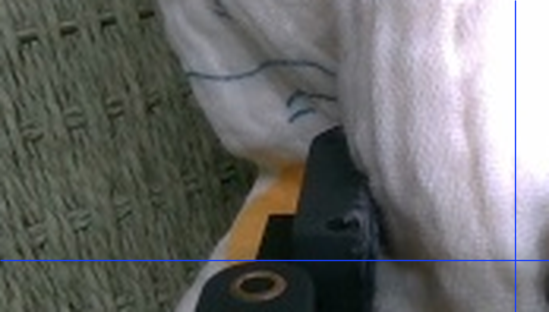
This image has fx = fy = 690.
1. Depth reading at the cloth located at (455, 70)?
about 0.078m
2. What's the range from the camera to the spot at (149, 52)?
about 0.198m
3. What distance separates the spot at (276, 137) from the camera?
about 0.114m
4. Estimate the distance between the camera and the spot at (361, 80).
about 0.083m
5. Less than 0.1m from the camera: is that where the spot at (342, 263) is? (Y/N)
Y
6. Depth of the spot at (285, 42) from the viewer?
about 0.096m
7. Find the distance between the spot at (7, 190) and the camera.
about 0.190m
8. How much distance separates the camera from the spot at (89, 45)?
about 0.196m
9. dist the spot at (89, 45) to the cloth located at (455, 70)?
about 0.139m
